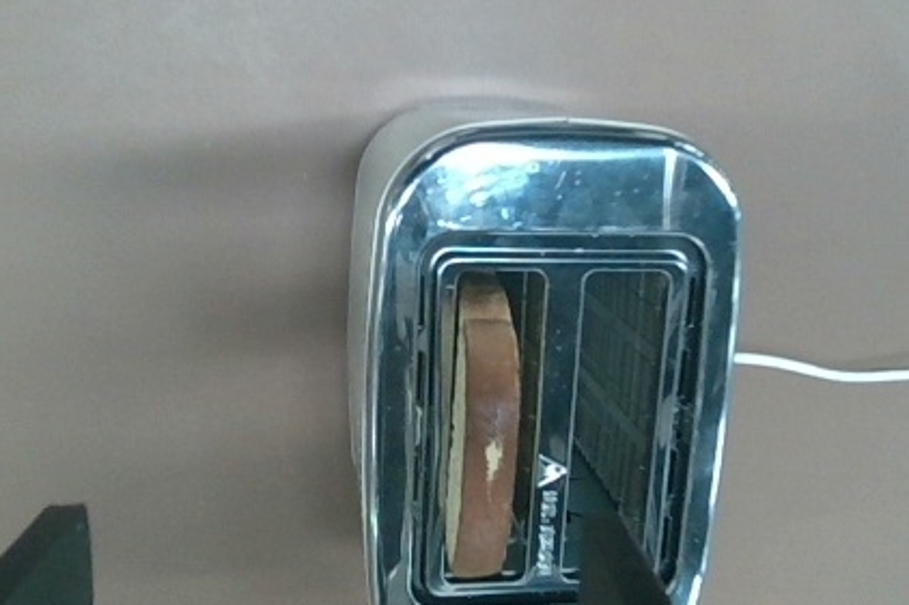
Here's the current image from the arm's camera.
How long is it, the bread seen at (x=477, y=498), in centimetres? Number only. 11.7
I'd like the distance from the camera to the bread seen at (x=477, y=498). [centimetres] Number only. 30.6
